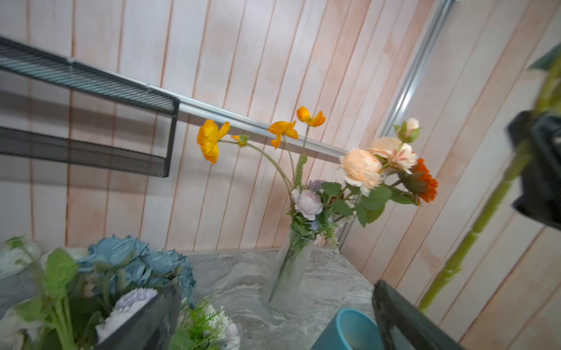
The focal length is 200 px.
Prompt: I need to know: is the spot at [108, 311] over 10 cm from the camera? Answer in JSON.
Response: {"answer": true}

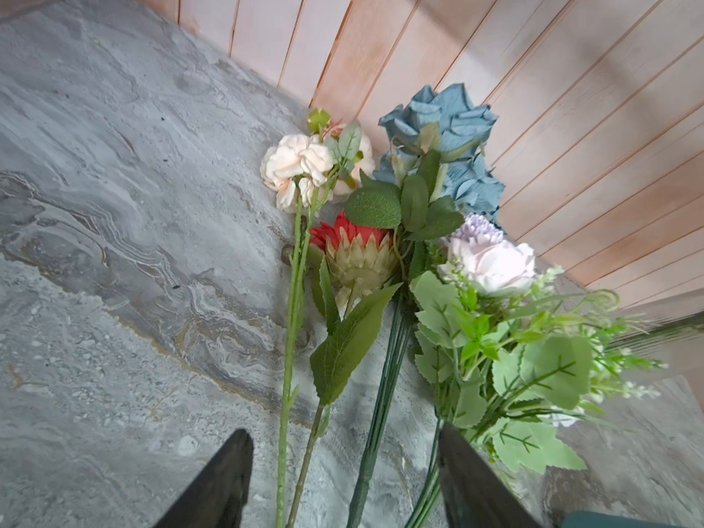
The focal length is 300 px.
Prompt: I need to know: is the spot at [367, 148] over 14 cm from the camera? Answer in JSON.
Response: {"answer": true}

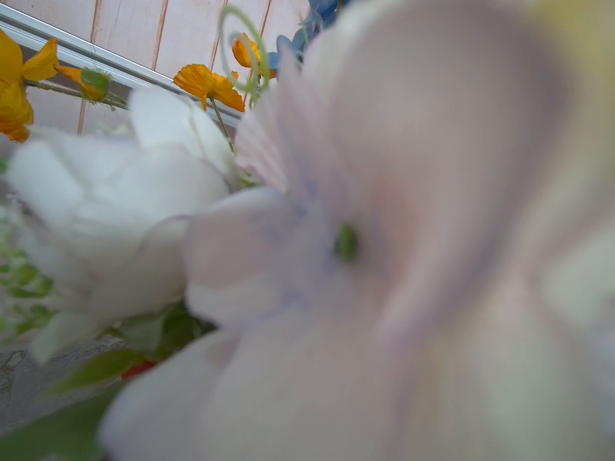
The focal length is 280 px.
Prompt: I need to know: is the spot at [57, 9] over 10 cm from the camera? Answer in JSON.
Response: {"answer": true}

